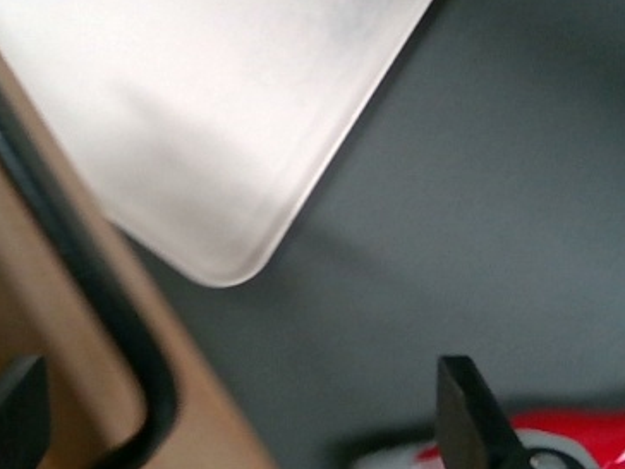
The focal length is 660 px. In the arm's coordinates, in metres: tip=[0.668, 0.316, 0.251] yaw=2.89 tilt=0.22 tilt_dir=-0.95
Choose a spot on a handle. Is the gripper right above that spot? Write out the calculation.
Handle: pixel (157, 389)
Spot straight below the gripper: (338, 230)
Gap right in the picture ≈ -0.018 m
Gap up in the picture ≈ -0.005 m
Picture right, in the arm's axes = (cos(yaw), sin(yaw)) = (cos(2.89), sin(2.89)) = (-0.969, 0.249)
Picture up, in the arm's axes = (-sin(yaw), cos(yaw)) = (-0.249, -0.969)
Move = gap right × picture right + gap up × picture up = -0.018 × (-0.969, 0.249) + (-0.005) × (-0.249, -0.969) = (0.019, 0.000) m
New position = tip + move = (0.668, 0.316) + (0.019, 0.000) = (0.687, 0.316) m
Length of the move = √(0.019² + 0.000²) = 0.019 m
Lined up (within 0.02 m)? 0.019 < 0.02, so yes
